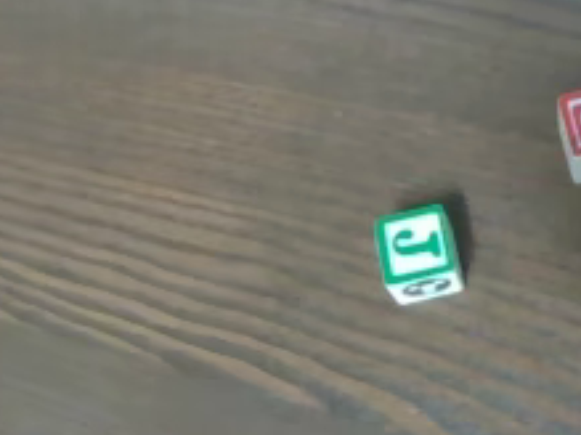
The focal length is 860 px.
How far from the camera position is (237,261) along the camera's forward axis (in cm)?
40.9

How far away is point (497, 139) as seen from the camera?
390 mm

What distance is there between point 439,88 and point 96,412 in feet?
0.709

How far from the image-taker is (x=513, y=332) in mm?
358

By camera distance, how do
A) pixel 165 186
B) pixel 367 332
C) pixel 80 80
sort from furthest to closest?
pixel 80 80, pixel 165 186, pixel 367 332

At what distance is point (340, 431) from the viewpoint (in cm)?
36.7

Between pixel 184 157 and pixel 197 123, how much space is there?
0.75 inches

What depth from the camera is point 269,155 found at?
1.391ft

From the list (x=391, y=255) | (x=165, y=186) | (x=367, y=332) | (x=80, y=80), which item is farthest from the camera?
(x=80, y=80)

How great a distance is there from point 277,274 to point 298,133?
0.071 metres

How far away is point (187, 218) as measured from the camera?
0.426m

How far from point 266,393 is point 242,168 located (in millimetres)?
110

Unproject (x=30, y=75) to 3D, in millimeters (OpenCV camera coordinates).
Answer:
(-135, -75, 485)

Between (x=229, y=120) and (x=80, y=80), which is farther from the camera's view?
(x=80, y=80)

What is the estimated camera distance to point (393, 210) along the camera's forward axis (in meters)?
0.394

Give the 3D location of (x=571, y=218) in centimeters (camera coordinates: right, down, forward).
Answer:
(12.4, 0.1, 36.6)

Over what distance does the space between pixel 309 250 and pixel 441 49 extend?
0.118 metres

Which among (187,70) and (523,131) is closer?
(523,131)

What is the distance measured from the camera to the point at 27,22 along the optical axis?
49.8cm

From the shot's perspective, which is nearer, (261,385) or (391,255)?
(391,255)

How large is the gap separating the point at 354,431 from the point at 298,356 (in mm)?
42

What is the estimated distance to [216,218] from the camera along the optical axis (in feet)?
1.380

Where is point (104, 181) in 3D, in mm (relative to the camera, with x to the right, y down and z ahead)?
(-89, -18, 447)
